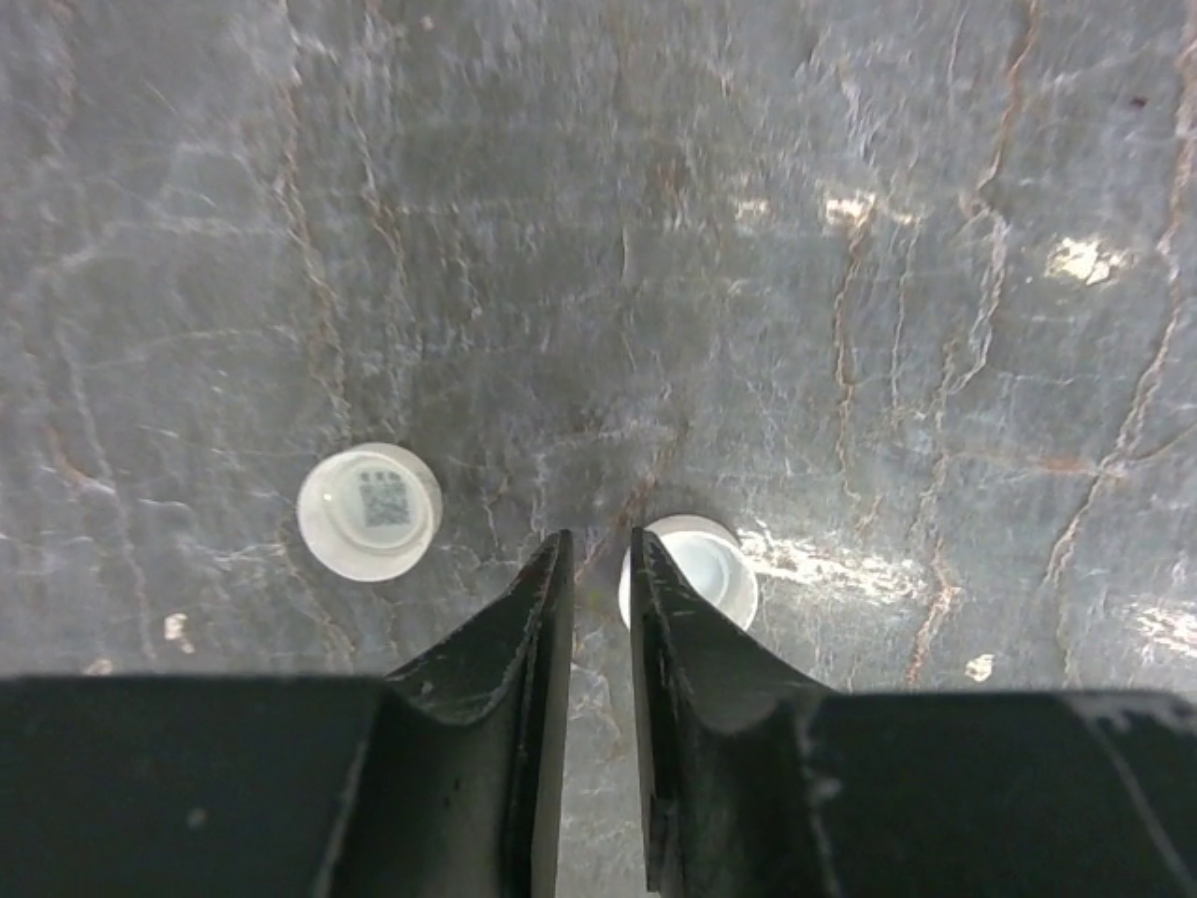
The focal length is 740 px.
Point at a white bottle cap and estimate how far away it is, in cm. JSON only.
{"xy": [367, 504], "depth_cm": 16.9}
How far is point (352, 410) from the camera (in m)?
0.17
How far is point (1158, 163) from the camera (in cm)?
15.2
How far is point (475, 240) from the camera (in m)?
0.16
